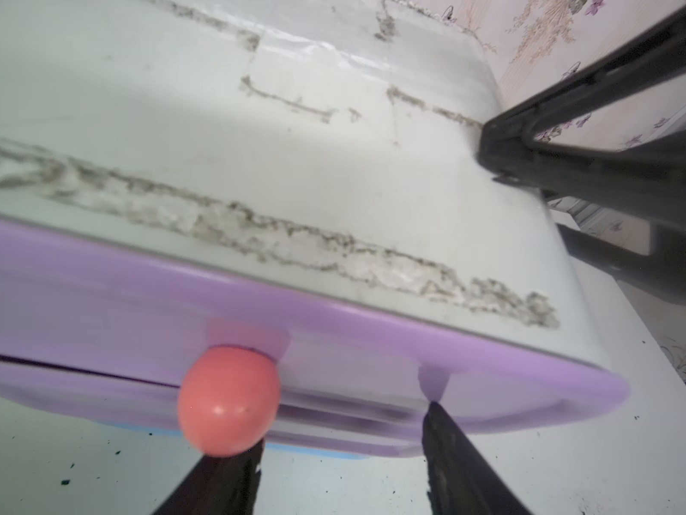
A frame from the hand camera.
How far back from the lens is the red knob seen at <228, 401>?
6.2 cm

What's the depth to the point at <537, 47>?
40.7 cm

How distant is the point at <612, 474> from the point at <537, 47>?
50.1 cm

